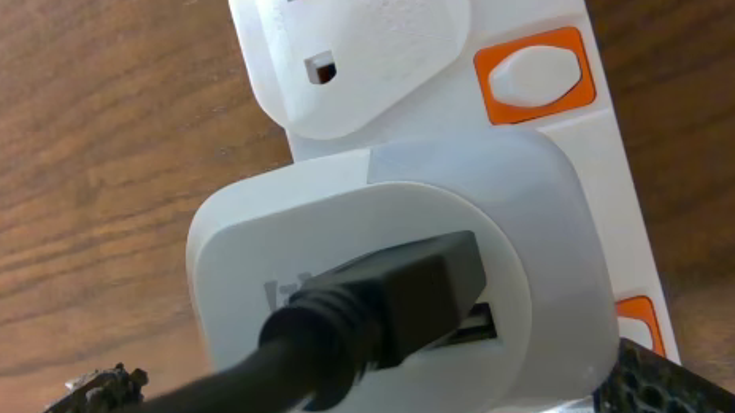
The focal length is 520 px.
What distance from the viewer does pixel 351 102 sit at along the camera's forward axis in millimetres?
104

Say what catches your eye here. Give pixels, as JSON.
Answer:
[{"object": "black cable", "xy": [321, 343]}, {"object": "white adapter", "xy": [370, 247]}]

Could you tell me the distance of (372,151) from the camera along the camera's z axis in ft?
0.264

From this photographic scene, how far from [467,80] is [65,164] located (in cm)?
13.2

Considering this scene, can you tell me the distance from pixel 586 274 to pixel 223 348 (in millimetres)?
57

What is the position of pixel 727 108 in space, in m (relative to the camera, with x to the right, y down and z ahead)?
(0.077, -0.021, 0.112)

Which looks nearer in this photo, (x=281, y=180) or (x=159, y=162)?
(x=281, y=180)

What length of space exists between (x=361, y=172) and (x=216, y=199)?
2.8 centimetres

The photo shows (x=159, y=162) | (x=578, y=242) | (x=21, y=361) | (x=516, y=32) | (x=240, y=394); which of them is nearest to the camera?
(x=240, y=394)

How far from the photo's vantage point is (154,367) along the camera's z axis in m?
0.158

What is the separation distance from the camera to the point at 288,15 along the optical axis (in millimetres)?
104

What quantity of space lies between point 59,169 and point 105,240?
2.8 centimetres

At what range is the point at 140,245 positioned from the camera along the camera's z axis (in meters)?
0.156

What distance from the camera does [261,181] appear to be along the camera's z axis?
0.282 ft

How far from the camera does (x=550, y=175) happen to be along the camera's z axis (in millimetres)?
73

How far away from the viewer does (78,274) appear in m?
0.164

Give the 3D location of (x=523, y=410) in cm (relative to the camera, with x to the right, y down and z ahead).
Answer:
(2.2, 2.9, 7.4)
